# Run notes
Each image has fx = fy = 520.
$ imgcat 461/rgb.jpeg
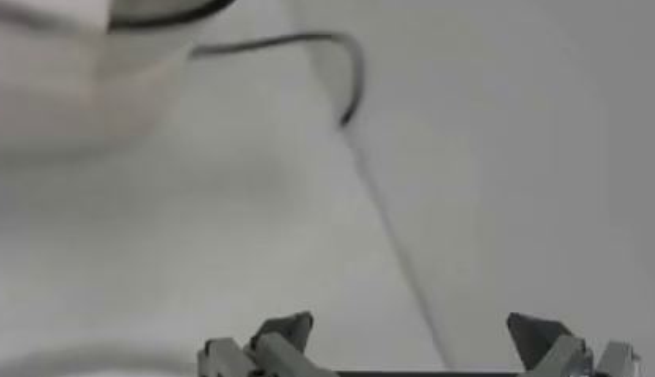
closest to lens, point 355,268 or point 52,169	Point 52,169.
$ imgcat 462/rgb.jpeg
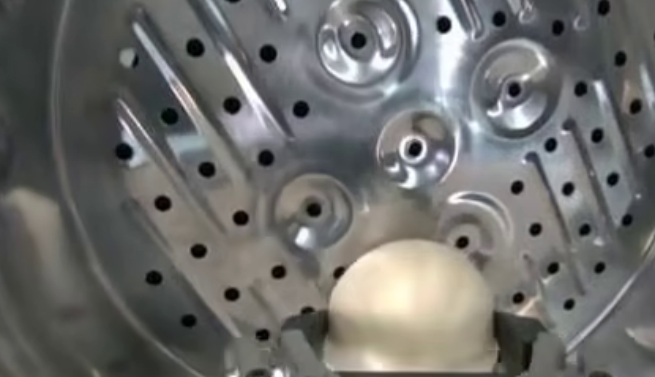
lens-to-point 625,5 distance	22.0 cm.
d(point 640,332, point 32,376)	25.6 cm.
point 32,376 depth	17.0 cm.
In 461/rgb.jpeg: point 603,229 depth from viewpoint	38.7 cm.
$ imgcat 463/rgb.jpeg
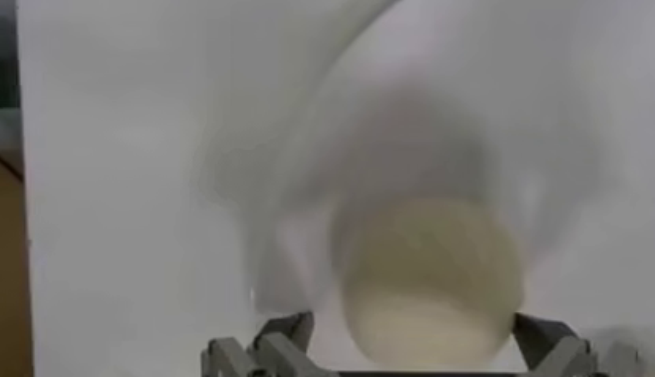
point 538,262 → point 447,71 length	10.5 cm.
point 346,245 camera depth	24.4 cm.
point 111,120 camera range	26.3 cm.
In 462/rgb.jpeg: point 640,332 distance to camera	24.1 cm.
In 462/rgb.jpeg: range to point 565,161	23.7 cm.
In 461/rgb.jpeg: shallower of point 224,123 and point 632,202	Point 632,202.
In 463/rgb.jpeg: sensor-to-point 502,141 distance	24.9 cm.
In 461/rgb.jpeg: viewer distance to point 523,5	42.3 cm.
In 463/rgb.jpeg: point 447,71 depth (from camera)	24.3 cm.
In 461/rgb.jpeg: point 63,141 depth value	39.3 cm.
